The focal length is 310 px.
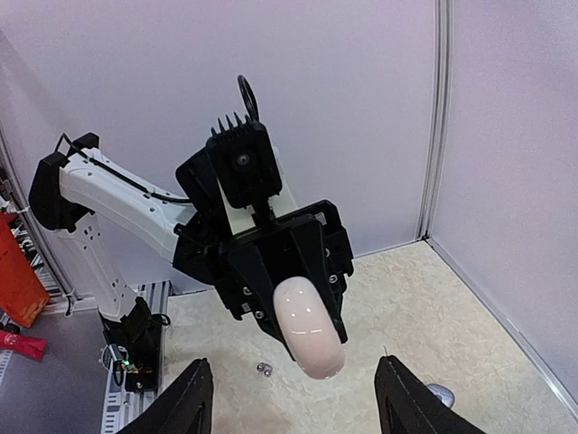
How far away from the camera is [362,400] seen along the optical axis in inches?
17.81

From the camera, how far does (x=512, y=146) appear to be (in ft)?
1.600

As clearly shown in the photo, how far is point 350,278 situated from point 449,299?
0.792 feet

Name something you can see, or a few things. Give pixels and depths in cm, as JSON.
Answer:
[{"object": "case", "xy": [263, 369], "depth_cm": 52.6}]

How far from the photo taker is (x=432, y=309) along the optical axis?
60.6 cm

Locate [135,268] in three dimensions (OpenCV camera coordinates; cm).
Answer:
(-40.0, 13.6, 71.8)

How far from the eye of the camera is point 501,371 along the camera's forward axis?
44.4cm

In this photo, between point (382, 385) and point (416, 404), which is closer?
point (416, 404)

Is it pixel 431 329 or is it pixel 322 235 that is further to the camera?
pixel 431 329

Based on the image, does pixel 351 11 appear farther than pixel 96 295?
Yes

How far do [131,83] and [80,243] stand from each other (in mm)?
321

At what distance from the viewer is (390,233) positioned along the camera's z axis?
2.760 feet

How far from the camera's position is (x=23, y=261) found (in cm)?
58.8

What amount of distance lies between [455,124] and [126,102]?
725 millimetres

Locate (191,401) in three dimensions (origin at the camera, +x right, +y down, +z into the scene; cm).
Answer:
(-2.7, 5.2, 7.2)

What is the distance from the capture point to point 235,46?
0.517 metres

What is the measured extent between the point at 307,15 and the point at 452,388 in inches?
29.42

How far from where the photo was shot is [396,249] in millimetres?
795
